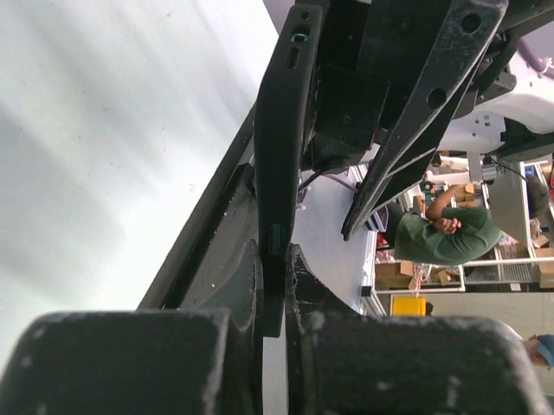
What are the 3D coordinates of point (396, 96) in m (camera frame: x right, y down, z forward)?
(0.063, -0.061, 0.181)

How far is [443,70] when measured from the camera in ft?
0.508

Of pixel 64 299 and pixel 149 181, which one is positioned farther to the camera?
pixel 149 181

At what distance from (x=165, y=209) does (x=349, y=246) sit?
1.820 ft

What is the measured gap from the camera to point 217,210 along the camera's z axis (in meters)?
0.425

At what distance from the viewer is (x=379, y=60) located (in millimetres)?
180

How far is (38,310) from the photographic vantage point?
23.6 cm

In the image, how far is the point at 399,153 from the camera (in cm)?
16.6

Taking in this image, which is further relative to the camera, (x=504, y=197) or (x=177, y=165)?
(x=504, y=197)

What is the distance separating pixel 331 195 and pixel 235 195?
0.346 metres

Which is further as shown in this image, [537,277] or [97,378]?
[537,277]

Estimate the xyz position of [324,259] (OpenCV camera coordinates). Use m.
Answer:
(0.088, 0.099, 0.673)

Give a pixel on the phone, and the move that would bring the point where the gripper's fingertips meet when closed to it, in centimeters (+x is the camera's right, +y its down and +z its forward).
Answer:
(279, 147), offset (0.2, -3.6, -5.0)

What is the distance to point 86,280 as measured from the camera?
0.879ft

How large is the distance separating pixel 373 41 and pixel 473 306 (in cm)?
482.5

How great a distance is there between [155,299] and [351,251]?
58.0 cm

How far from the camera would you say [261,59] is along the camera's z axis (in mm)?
572

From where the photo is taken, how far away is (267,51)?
596 millimetres
